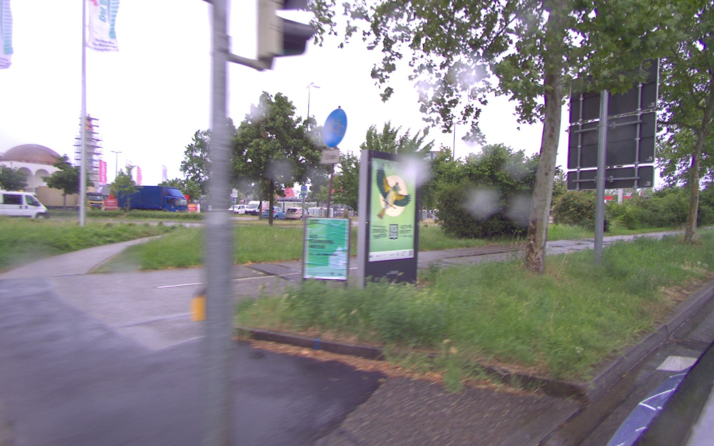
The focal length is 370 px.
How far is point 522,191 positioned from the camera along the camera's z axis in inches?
782

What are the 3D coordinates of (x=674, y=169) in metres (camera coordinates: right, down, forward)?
(21.60, -3.52, 25.89)

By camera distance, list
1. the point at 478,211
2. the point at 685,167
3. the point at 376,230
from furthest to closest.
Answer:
the point at 685,167 → the point at 478,211 → the point at 376,230

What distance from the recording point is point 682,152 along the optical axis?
2645 centimetres

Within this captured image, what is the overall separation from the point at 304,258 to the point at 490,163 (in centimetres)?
1649

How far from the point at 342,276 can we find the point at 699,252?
41.9 feet

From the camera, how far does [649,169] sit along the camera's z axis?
349 inches

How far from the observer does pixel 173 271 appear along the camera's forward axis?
7.91m

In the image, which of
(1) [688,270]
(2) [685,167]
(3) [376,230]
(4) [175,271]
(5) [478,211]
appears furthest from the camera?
(2) [685,167]

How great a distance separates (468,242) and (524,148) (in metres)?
9.16

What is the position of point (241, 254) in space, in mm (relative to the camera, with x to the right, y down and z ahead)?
(-3071, 813, 9899)

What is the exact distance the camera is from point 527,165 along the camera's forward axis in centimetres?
1974

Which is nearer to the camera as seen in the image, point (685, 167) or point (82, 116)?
point (82, 116)

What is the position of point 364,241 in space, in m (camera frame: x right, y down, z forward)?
(0.12, 0.31, 6.39)

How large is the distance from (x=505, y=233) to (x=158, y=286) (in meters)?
17.0

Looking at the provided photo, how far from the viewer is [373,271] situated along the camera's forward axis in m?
6.49

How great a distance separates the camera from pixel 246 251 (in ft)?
34.3

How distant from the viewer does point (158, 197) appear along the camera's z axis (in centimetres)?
4160

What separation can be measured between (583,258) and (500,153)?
10.6m

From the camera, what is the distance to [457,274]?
22.1 feet

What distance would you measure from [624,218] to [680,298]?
34766mm

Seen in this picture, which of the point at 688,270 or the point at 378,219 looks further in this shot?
the point at 688,270

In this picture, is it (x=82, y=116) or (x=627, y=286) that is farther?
(x=82, y=116)
